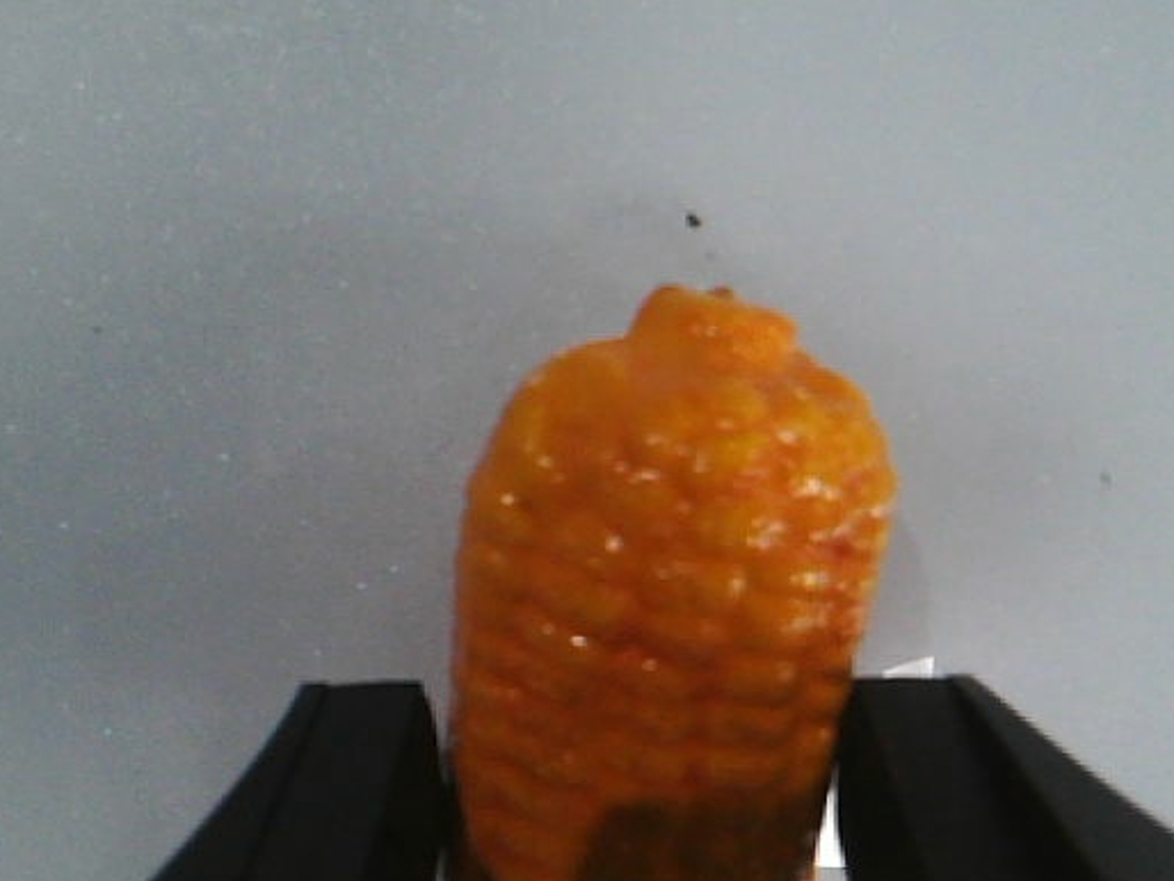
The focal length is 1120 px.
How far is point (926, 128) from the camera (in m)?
0.139
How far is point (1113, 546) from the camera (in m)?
0.146
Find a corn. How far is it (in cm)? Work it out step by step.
Pixel: (681, 489)
Edge pixels: (455, 658), (848, 675)
Size in the image = sqrt((848 - 455)^2 + (675 - 658)^2) = 393 px
True size ≈ 3.6 cm
Distance from the camera = focal length * true size / size in the image = 1120 * 3.6 / 393 = 10.3 cm
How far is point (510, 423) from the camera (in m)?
0.100
